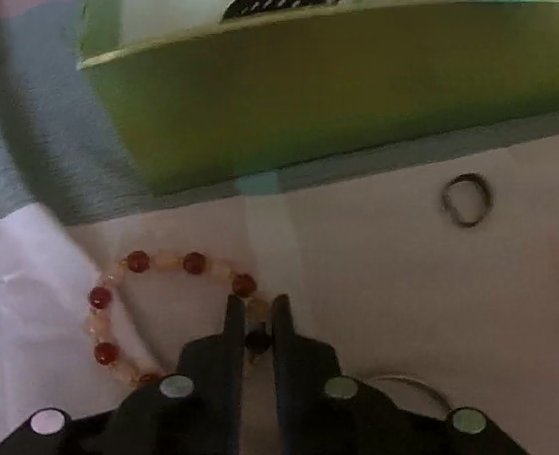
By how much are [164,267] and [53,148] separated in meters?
0.079

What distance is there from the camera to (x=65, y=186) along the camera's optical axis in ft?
0.507

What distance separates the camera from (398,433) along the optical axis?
0.228 ft

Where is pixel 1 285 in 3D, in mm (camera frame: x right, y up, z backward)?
(-109, -25, -138)

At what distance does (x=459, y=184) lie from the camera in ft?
0.505

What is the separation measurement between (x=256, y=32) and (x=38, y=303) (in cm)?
12.1

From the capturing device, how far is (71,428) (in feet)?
0.217

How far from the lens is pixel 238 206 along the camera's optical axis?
15.1cm

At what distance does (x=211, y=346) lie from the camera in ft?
0.314

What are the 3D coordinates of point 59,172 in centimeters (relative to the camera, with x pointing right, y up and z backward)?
(-9.2, 2.2, -15.7)

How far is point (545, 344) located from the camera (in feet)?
0.423

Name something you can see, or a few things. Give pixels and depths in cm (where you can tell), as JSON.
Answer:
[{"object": "small dark ring", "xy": [465, 199]}, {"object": "green box", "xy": [342, 95], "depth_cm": 12.4}]

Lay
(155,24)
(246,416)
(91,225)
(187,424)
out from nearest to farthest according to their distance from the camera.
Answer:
1. (187,424)
2. (246,416)
3. (91,225)
4. (155,24)

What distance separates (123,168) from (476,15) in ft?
0.456

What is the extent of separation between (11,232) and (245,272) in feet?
0.311

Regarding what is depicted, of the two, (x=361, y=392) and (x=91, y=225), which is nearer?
(x=361, y=392)

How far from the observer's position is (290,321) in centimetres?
10.8

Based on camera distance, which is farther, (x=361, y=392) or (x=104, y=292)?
(x=104, y=292)
